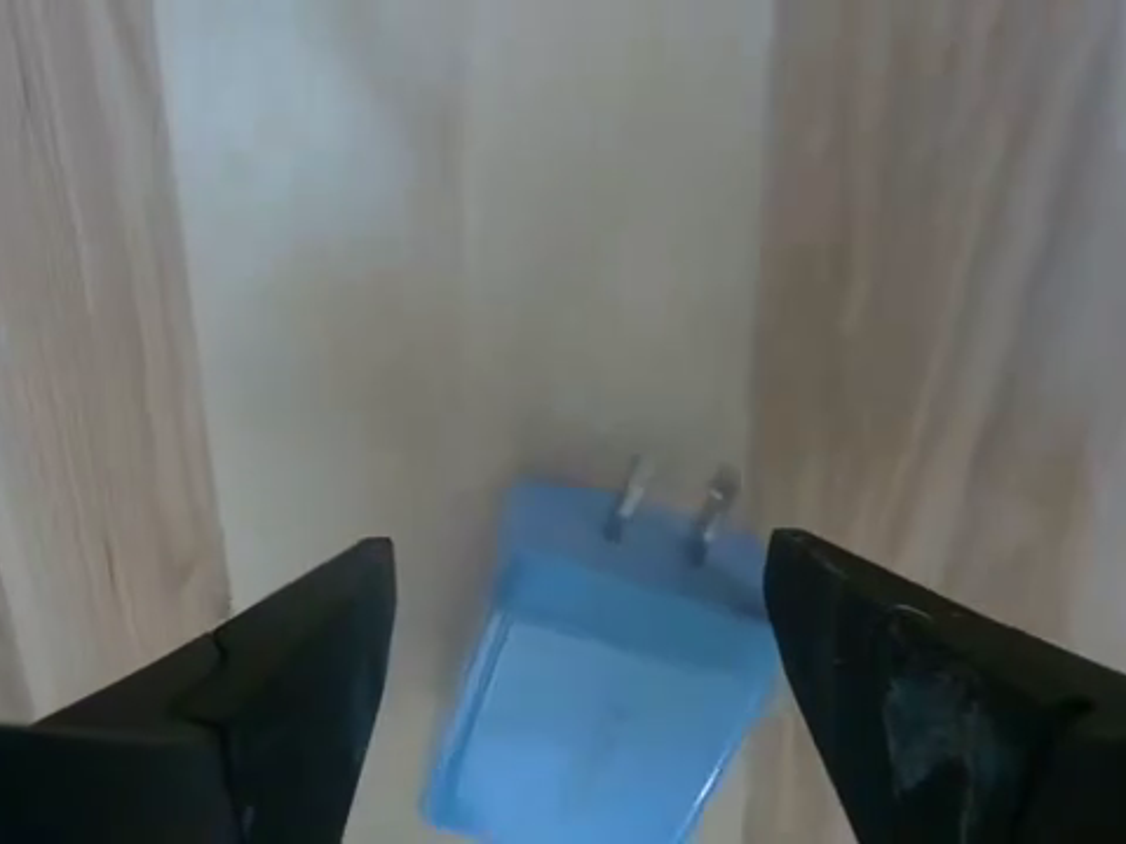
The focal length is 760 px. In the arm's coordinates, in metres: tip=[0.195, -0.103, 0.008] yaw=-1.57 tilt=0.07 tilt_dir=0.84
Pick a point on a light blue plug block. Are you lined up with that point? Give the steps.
Light blue plug block: pixel (599, 690)
Spot straight below the gripper: (591, 561)
Error right in the image ≈ 0.002 m
Error up in the image ≈ -0.019 m
Image right, in the arm's axes = (cos(yaw), sin(yaw)) = (cos(-1.57), sin(-1.57)) = (0.001, -1.000)
Image up, in the arm's axes = (-sin(yaw), cos(yaw)) = (1.000, 0.001)
Move = error right · image right + error up · image up = 0.002 · (0.001, -1.000) + (-0.019) · (1.000, 0.001) = (-0.019, -0.002) m
New position = tip + move = (0.195, -0.103) + (-0.019, -0.002) = (0.176, -0.105) m
Distance to move = √((-0.019)² + (-0.002)²) = 0.019 m
Lined up (within 0.02 m)? 0.019 < 0.02, so yes
